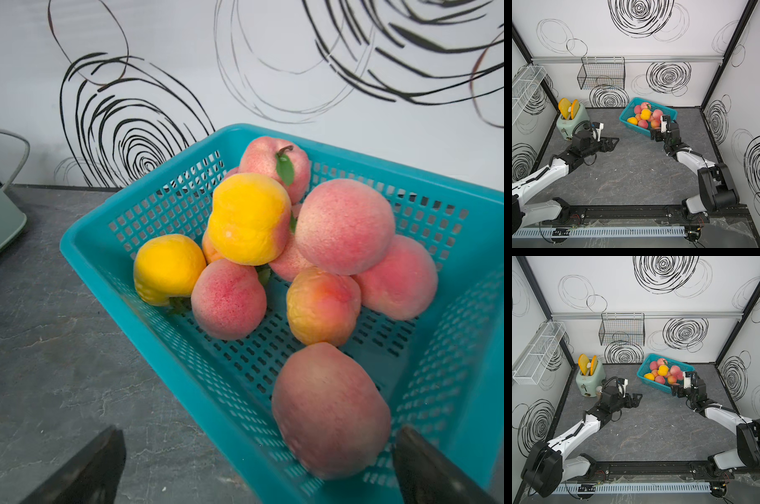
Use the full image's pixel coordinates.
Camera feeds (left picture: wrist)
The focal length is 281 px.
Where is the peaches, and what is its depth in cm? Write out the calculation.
Pixel: (344, 227)
Edges: (301, 207), (389, 248)
Size in pixels = √((389 - 301)² + (248 - 207)²) = 97 px
Real size ≈ 6.9 cm
Distance from the camera = focal length × real size / size in pixels = 281 × 6.9 / 97 = 20.0 cm
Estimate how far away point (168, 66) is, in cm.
41.5
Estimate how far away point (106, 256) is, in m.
0.31
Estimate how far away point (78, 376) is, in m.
0.30
